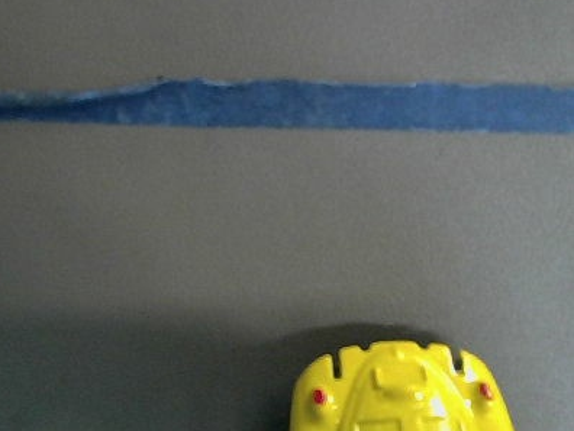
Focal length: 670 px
Estimate how far from the lens the point at 510,240 is.

Approximately 14.5 cm.

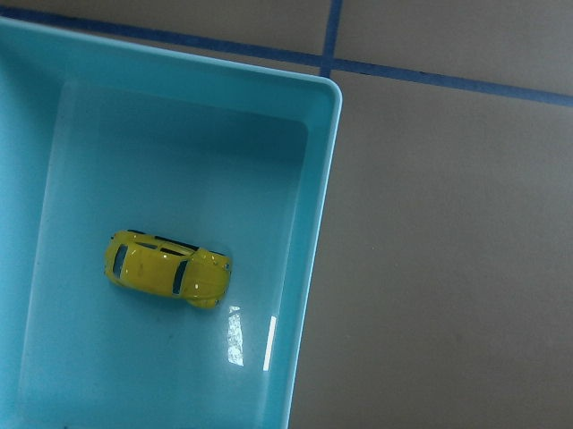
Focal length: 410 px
Estimate how far from the lens the point at 389,236 is.

Approximately 38.4 cm.

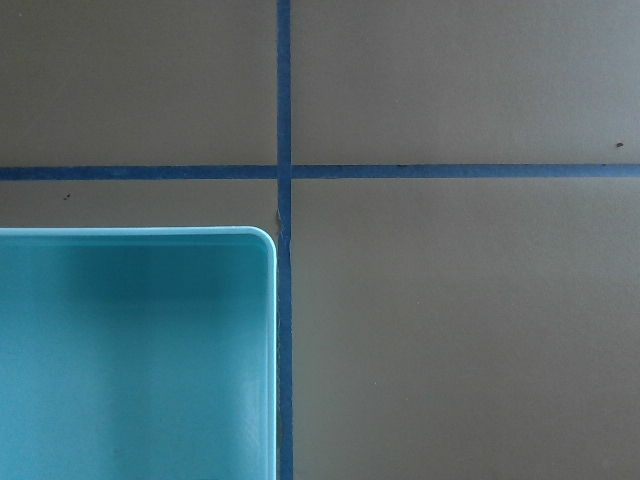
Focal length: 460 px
Estimate how far from the lens the point at 36,140 is.

Approximately 34.3 cm.

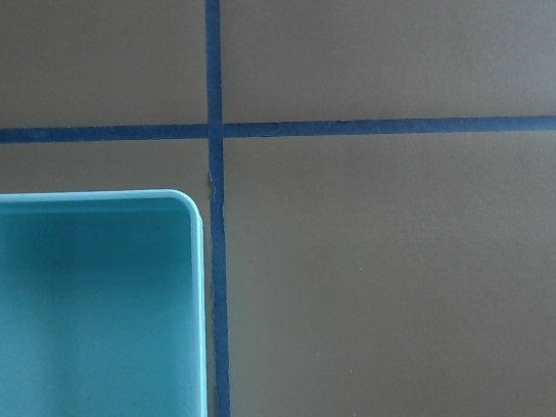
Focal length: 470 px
Estimate how far from the lens the point at 239,63 is.

Approximately 33.5 cm.

